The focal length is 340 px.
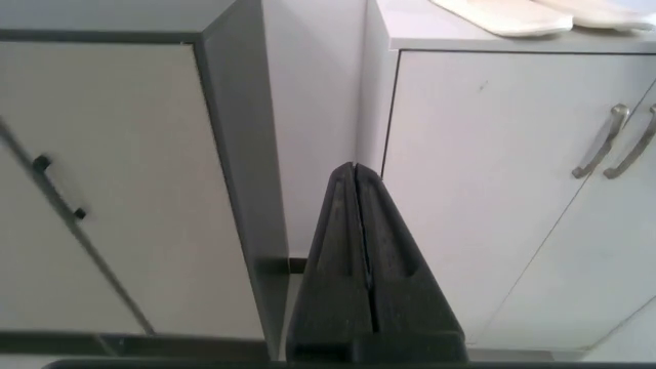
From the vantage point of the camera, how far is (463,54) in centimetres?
26.5

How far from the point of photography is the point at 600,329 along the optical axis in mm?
595

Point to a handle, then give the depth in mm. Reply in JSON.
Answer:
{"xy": [616, 127], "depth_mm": 291}

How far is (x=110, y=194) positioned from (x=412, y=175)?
34.4cm

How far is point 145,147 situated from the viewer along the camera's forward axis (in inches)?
13.43

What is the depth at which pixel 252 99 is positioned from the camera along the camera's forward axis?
44.1 cm

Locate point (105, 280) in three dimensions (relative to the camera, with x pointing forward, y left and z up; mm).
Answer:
(510, 341, -140)

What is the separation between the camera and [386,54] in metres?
0.275

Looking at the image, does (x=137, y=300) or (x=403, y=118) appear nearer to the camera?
(x=403, y=118)

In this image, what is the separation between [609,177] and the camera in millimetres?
337

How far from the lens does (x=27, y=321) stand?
2.006ft

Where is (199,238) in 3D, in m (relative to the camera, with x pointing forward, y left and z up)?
(0.439, 0.167, -0.064)

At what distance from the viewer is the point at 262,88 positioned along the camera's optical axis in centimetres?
49.3

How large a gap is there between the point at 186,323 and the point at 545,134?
0.624 metres

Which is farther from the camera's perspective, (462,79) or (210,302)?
(210,302)

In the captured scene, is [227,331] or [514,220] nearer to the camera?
[514,220]

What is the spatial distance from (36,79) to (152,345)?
0.630 metres

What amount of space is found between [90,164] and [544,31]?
439 millimetres
